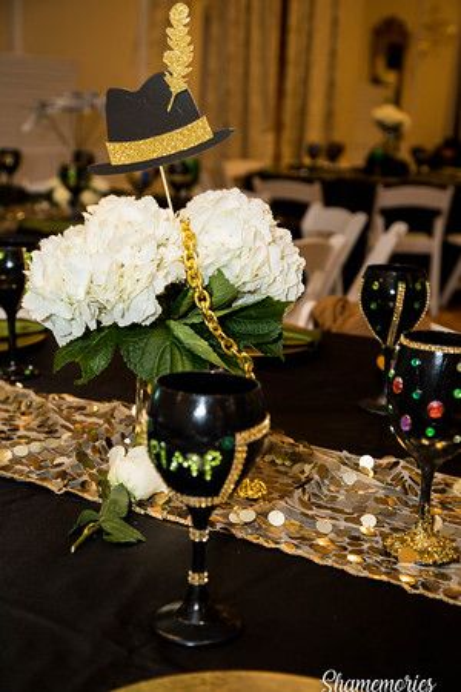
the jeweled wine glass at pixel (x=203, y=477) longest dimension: 18.5 cm.
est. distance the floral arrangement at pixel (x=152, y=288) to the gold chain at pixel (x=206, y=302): 5.2 cm.
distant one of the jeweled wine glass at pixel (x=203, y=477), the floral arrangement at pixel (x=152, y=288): The floral arrangement.
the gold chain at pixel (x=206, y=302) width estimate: 1.1 cm.
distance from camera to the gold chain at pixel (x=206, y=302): 129.4 cm.
